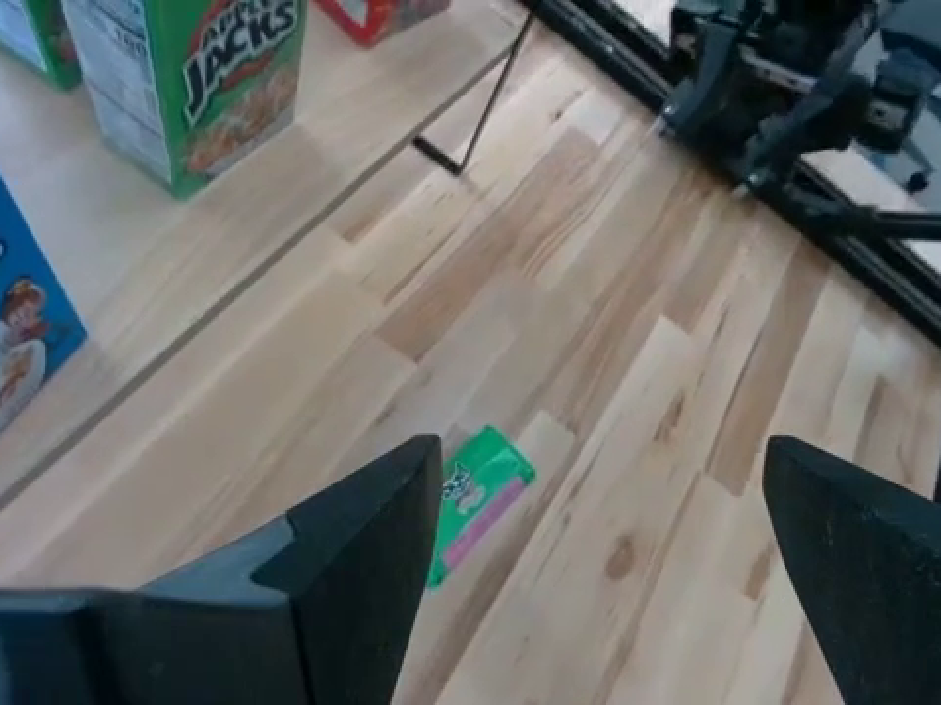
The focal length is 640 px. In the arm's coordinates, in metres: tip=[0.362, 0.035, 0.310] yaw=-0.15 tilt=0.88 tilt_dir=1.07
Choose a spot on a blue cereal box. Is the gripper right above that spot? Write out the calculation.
Blue cereal box: at (0, 327)
Going straight down, the gripper lands at: (368, 613)
Offset right in the picture ≈ -0.142 m
Offset up in the picture ≈ 0.062 m
Picture right, in the arm's axes = (cos(yaw), sin(yaw)) = (cos(-0.15), sin(-0.15)) = (0.989, -0.149)
Picture up, in the arm's axes = (-sin(yaw), cos(yaw)) = (0.149, 0.989)
Move = offset right × picture right + offset up × picture up = -0.142 × (0.989, -0.149) + 0.062 × (0.149, 0.989) = (-0.131, 0.082) m
New position = tip + move = (0.362, 0.035) + (-0.131, 0.082) = (0.231, 0.117) m
Length of the move = √((-0.131)² + 0.082²) = 0.155 m
Lined up (within 0.02 m)? 0.155 ≥ 0.02, so no
